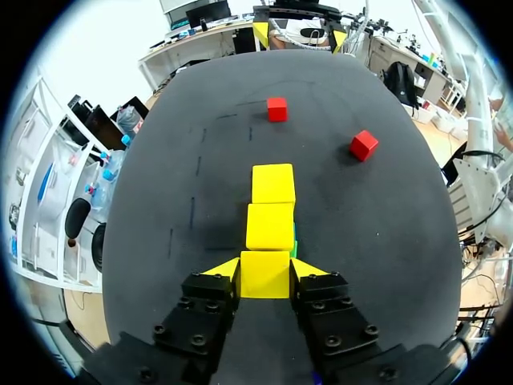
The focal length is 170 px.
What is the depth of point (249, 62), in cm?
40.0
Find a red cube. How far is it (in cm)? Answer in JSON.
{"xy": [364, 144], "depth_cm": 19.9}
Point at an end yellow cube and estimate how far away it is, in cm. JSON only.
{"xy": [273, 180], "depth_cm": 12.2}
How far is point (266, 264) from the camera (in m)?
0.10
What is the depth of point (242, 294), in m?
0.10
